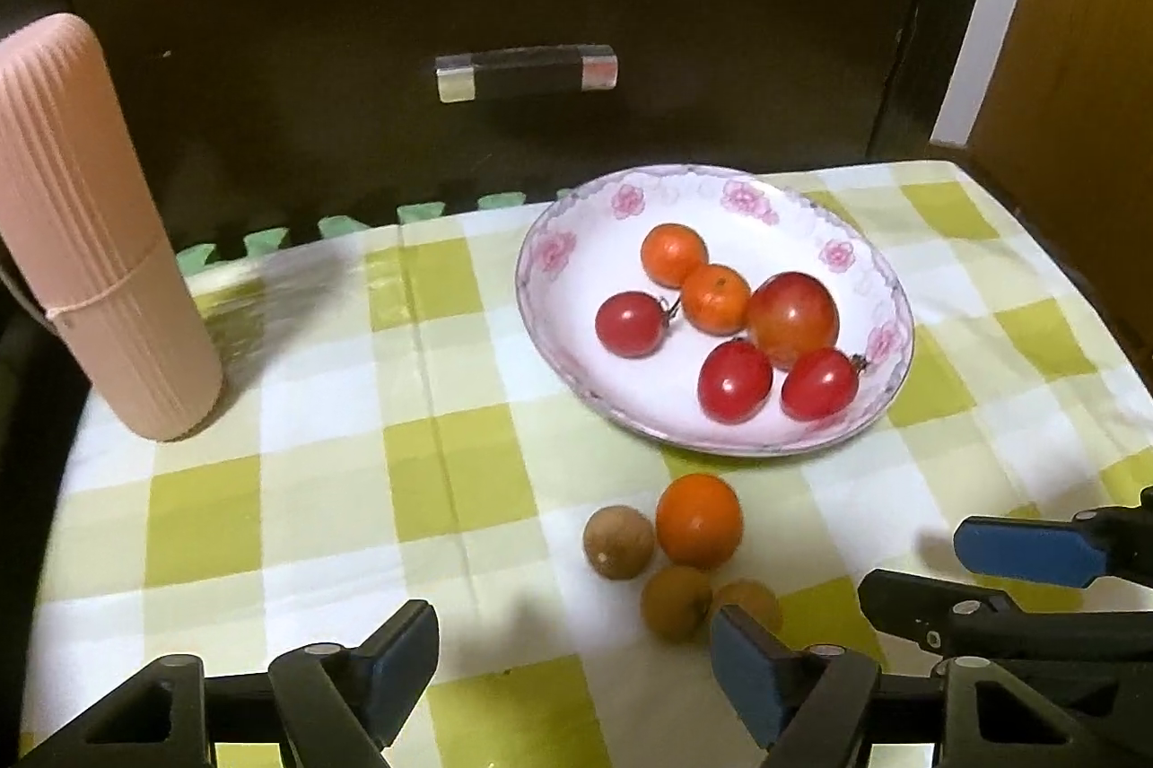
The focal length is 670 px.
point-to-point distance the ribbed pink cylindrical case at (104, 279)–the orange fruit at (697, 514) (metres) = 0.226
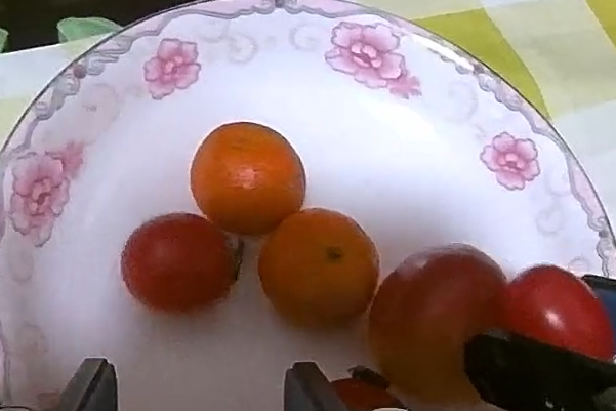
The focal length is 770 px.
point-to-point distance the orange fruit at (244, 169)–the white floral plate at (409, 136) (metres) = 0.067
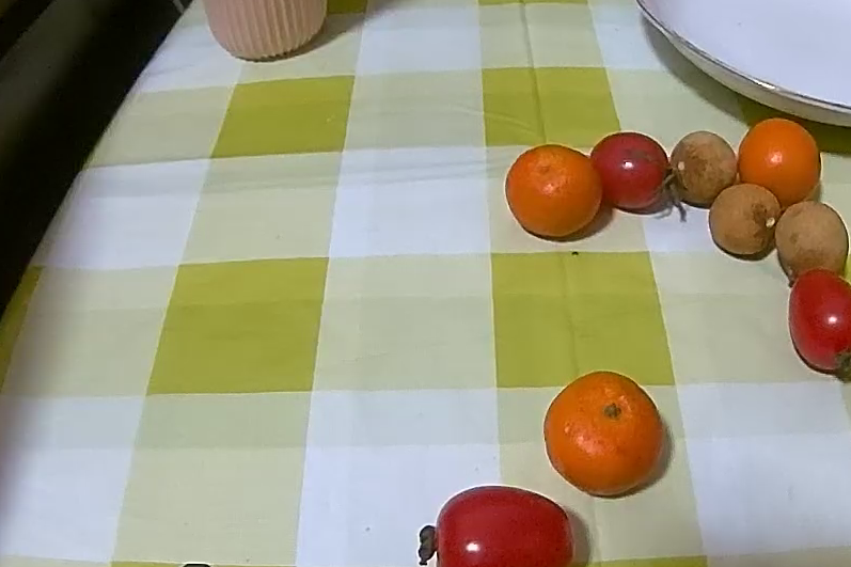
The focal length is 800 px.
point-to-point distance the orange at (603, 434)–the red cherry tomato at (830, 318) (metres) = 0.086
